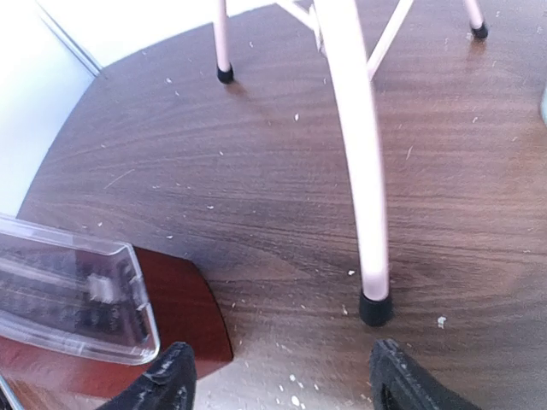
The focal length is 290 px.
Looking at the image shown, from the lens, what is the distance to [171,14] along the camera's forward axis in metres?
0.476

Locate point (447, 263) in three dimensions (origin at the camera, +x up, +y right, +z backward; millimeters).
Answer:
(-38, 107, -159)

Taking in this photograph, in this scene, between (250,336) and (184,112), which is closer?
(250,336)

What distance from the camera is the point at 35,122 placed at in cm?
50.9

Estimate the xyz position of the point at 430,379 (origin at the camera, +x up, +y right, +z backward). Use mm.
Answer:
(-47, 41, -60)

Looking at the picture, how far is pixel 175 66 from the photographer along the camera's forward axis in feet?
1.360

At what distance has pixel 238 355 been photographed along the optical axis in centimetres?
17.9

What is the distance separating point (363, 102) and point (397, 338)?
13.6cm

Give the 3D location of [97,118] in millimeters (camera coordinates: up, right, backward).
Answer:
(155, -329, -447)

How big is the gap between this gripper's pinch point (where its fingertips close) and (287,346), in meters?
0.088

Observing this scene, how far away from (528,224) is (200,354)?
23.4 centimetres

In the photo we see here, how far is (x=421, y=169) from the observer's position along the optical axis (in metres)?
0.195

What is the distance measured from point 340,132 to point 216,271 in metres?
0.151

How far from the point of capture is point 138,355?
0.408 ft

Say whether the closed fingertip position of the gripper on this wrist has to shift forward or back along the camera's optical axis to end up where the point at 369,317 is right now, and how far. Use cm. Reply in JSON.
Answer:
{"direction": "forward", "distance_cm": 5.7}

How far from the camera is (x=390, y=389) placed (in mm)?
71

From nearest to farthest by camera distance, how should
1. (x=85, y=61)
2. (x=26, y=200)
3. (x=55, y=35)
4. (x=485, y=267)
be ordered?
(x=485, y=267) → (x=26, y=200) → (x=55, y=35) → (x=85, y=61)

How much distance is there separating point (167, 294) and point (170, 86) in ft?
1.070

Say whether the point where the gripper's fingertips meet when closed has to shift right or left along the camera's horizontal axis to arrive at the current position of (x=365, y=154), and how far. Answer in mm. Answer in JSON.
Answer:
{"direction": "right", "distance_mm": 31}

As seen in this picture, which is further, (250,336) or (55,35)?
(55,35)

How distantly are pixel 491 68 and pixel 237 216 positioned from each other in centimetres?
28.3

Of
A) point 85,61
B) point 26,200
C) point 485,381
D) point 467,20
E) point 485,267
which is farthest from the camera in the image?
point 85,61

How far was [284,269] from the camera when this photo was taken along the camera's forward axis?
19.8cm

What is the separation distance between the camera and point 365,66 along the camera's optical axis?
8.8 cm

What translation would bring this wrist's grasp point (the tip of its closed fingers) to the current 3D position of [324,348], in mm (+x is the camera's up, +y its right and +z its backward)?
(-36, 28, -72)

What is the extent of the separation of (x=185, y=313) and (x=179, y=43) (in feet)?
1.574

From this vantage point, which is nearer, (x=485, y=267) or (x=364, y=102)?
(x=364, y=102)
